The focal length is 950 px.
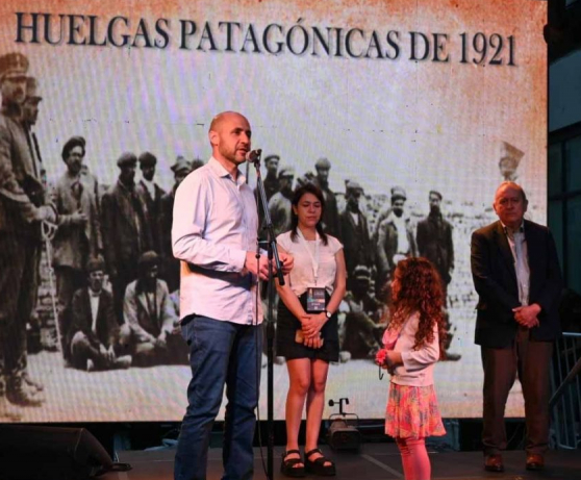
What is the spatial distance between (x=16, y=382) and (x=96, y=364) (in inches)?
20.1

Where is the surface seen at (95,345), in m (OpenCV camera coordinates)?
(-1.26, 0.68, 6.13)

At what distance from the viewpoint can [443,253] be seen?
21.5ft

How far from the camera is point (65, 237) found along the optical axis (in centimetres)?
611

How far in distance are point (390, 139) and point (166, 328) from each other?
1975mm

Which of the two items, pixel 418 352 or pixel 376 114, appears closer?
pixel 418 352

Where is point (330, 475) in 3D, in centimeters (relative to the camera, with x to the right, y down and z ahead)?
(22, 130, 526)

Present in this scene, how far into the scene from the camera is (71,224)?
6.12 metres

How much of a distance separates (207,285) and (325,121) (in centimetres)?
278

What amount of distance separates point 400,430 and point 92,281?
2702 mm

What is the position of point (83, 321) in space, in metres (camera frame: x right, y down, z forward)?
(-1.33, 0.52, 6.12)

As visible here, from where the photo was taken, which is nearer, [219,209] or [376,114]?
[219,209]

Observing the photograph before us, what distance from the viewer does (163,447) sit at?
22.4 ft

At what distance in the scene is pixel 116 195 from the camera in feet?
20.2

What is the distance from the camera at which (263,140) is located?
6.29 metres

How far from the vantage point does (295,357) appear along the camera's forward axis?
523 centimetres

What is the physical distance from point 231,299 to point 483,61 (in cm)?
352

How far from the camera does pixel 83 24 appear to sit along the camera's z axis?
616 cm

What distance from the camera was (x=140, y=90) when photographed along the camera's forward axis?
20.4ft

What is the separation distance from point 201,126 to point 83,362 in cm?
171
